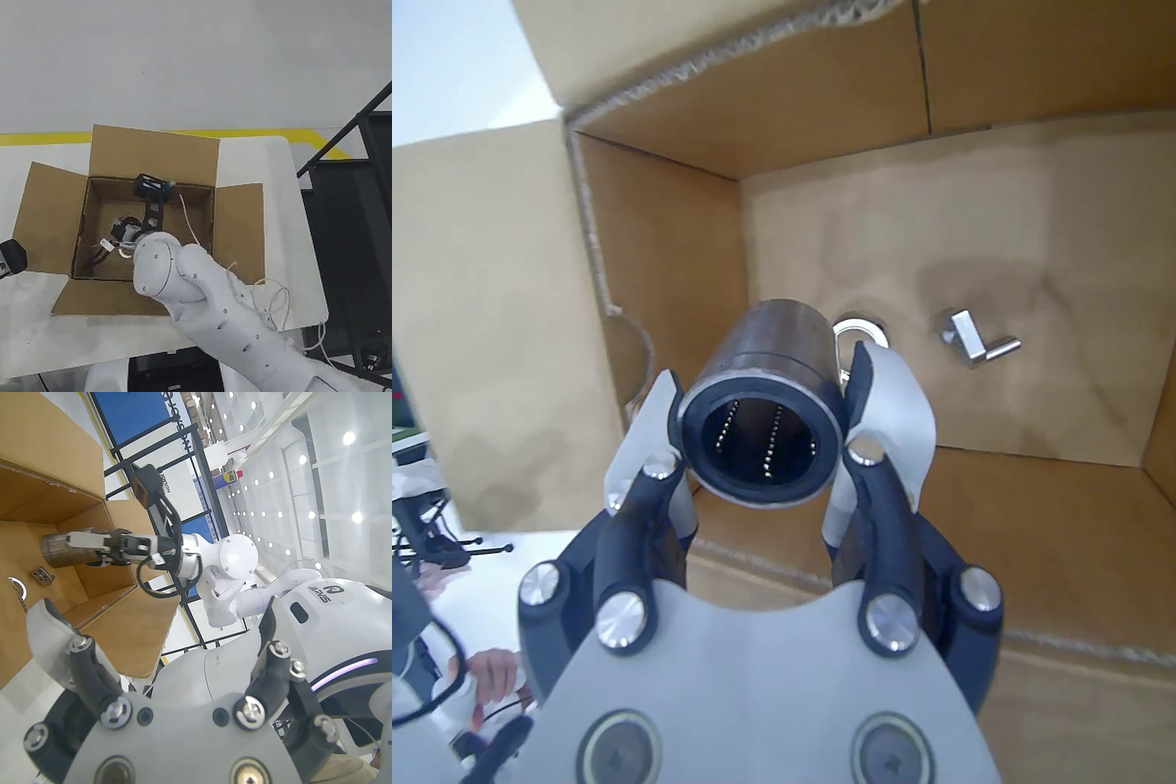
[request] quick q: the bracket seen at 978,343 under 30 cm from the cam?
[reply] Yes
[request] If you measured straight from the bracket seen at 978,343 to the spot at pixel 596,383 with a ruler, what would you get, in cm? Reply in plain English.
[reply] Around 23.2 cm, point to point.
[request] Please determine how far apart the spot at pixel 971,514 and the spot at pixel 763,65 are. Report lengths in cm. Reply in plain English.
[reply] Around 25.0 cm, point to point.
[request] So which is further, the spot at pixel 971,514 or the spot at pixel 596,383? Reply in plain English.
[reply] Looks like the spot at pixel 971,514.
